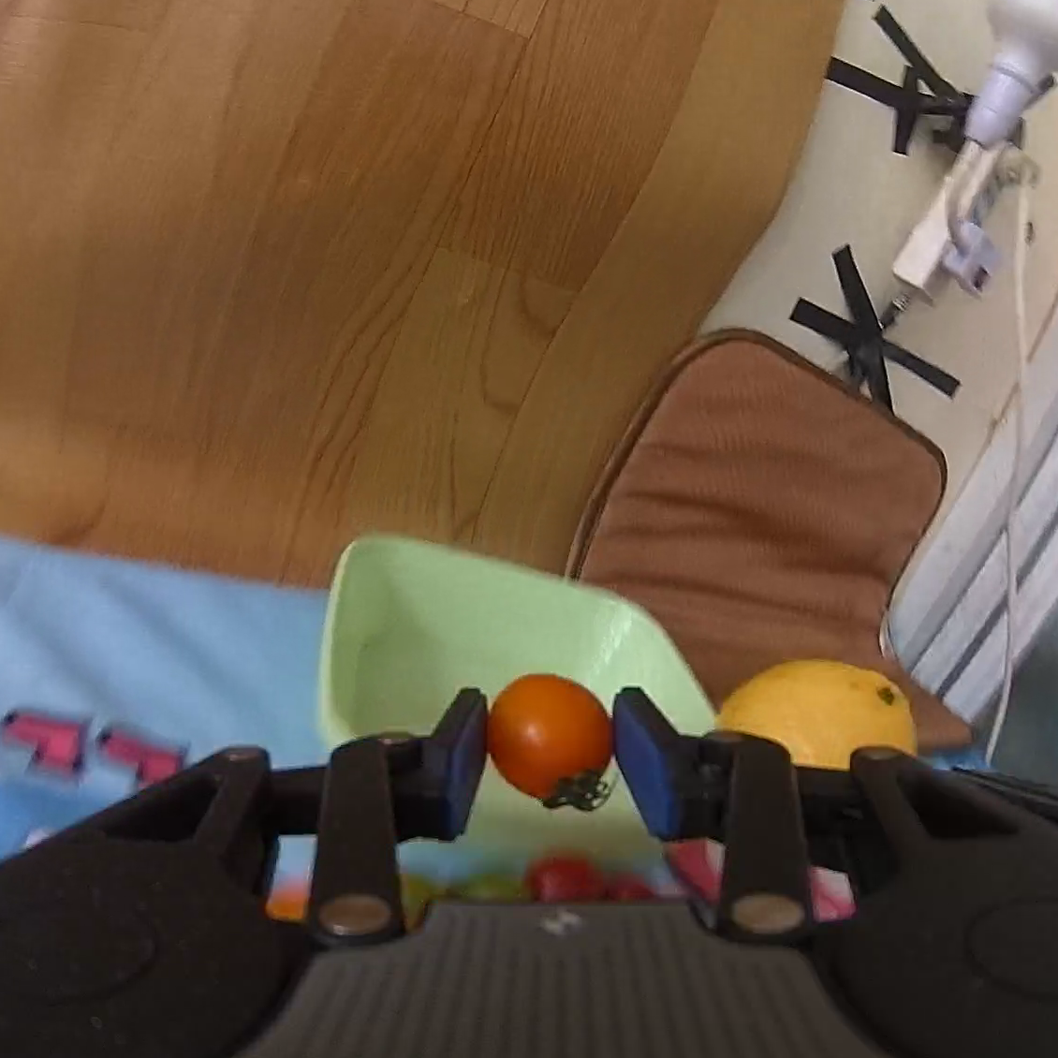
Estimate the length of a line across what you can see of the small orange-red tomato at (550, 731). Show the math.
Physical size ≈ 3.0 cm
Edges: (550, 674), (550, 808)
Size in the image = 808 - 674 = 134 px
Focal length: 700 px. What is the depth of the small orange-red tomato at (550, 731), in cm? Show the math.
Depth = focal length × physical size / size in the image = 700 × 3.0 / 134 = 15.7 cm
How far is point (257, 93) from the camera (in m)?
0.261
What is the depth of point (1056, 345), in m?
0.577
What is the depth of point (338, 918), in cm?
5.7
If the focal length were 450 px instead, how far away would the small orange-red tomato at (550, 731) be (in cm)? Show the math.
Depth = focal length × physical size / size in the image = 450 × 3.0 / 134 = 10.1 cm
